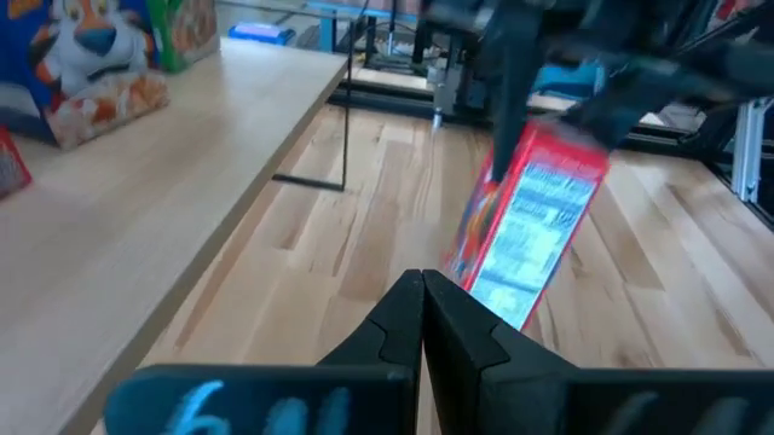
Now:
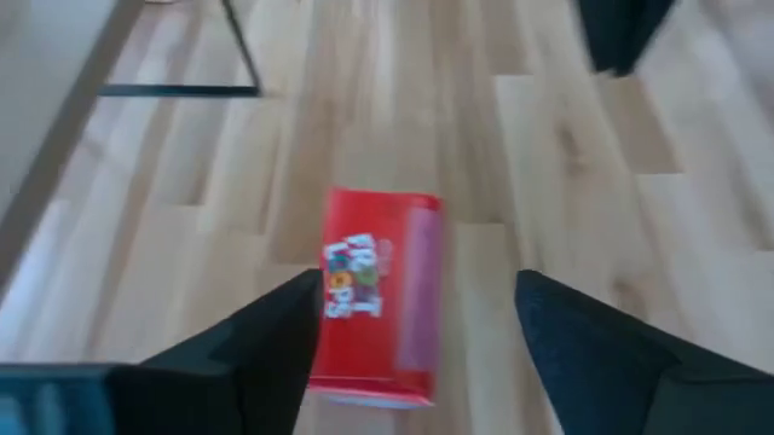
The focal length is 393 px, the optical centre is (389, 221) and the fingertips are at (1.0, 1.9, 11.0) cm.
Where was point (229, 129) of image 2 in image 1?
[317, 208]
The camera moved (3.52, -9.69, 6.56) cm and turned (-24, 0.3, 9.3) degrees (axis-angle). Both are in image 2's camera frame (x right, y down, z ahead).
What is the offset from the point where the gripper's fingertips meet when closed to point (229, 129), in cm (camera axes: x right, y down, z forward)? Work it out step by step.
Match in image 1: (317, 208)
Lens distortion: small
Without the rotation = (317, 208) rotated by (24, -0.3, -9.3) degrees = (292, 45)
Shift in y = 45 − 129 = -84 px
Pixels from centre = 45 − 221 = -176 px
Depth = (focal length × move down − pixels from centre × move ahead) ÷ shift = (393 × (-9.69) − (-176) × 6.56) ÷ (-84) = (-3808.17 − (-1154.56)) ÷ (-84) = -2653.61 ÷ (-84) = 31.6 cm
Right of the camera = (x − centre x) × depth ÷ focal length = (229 − 389) × 31.6 ÷ 393 = -12.9 cm
Down from the camera = (y − centre y) × depth ÷ focal length = (129 − 221) × 31.6 ÷ 393 = -7.4 cm
From the fingertips = (right, down, depth) − fingertips = (-12.9, -7.4, 31.6) − (1.0, 1.9, 11.0) = (-13.9, -9.3, 20.6) cm
Would closing now pinch that exact spot? no
